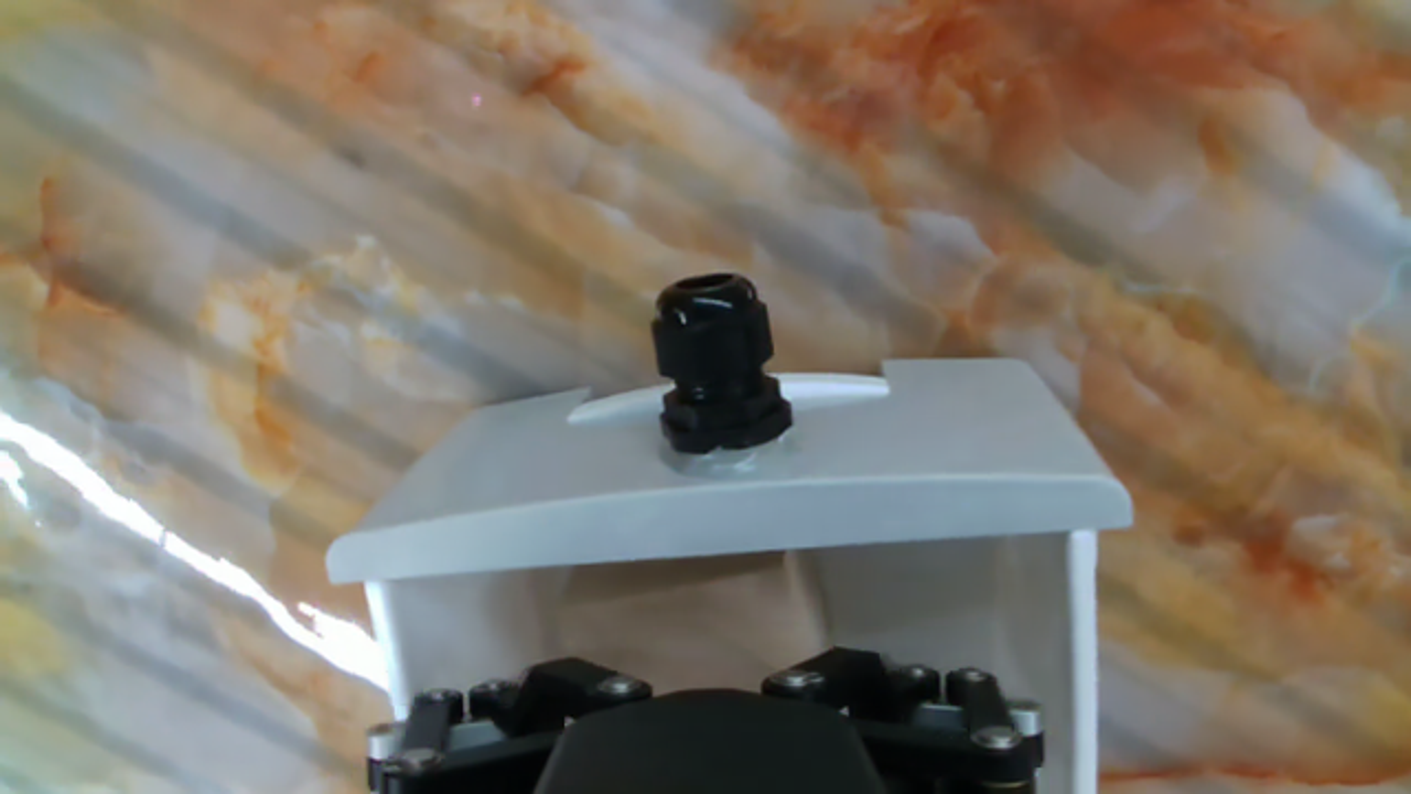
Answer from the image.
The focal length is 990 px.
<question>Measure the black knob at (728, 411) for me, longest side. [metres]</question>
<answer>0.036 m</answer>
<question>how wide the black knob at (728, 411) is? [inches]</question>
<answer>0.9 in</answer>
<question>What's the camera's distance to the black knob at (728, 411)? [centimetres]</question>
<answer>21.1 cm</answer>
